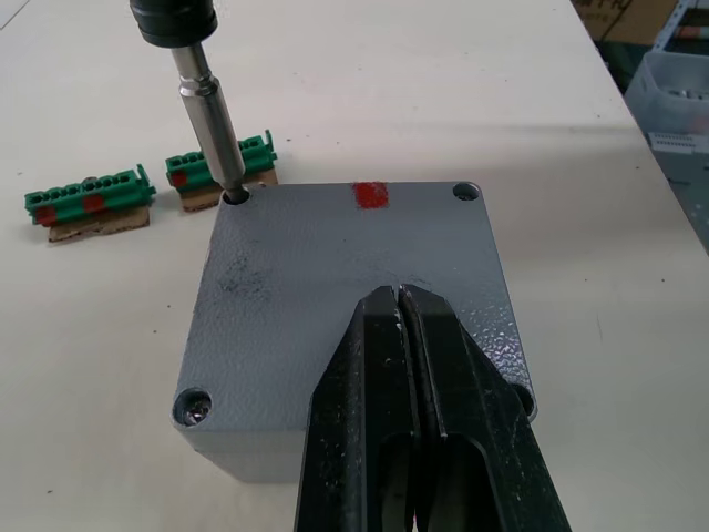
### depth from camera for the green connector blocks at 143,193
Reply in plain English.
It's roughly 19.8 cm from the lens.

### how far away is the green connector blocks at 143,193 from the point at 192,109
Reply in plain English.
I get 11.2 cm.

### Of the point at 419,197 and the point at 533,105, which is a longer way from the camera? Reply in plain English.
The point at 533,105 is further.

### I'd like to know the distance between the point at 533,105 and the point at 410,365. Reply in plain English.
Roughly 22.6 cm in a straight line.

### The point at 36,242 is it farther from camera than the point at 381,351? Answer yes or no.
Yes

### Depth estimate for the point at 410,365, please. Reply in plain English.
The camera is 7.4 cm from the point at 410,365.

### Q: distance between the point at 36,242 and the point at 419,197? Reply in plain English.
roughly 17.4 cm

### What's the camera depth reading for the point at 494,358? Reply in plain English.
Estimated at 9.5 cm.

